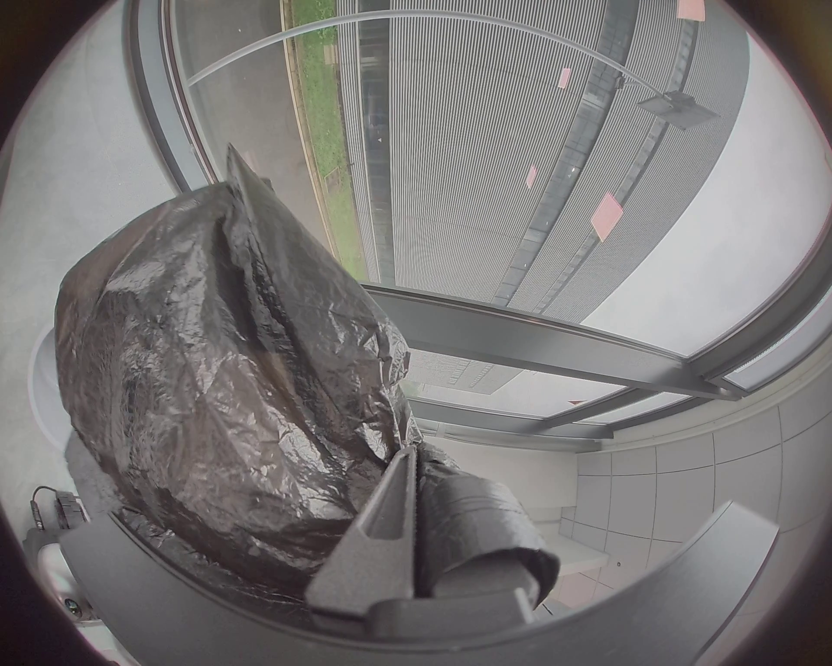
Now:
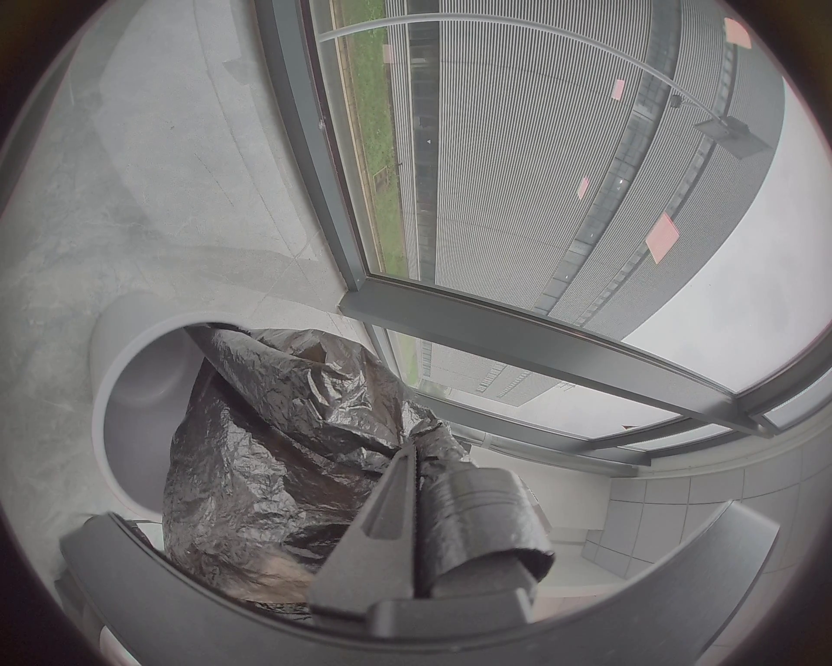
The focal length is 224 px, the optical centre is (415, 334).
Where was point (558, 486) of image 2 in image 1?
[523, 467]
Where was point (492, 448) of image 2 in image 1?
[446, 437]
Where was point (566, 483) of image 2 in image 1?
[531, 463]
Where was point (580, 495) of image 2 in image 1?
[547, 474]
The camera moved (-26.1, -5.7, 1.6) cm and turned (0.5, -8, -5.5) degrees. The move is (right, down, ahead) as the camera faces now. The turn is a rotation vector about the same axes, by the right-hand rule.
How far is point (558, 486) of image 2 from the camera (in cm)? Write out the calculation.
In image 1: (523, 467)
Lens distortion: too large to triangulate
Estimated depth: about 207.2 cm
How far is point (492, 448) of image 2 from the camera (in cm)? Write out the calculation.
In image 1: (446, 437)
Lens distortion: too large to triangulate
Estimated depth: about 216.9 cm
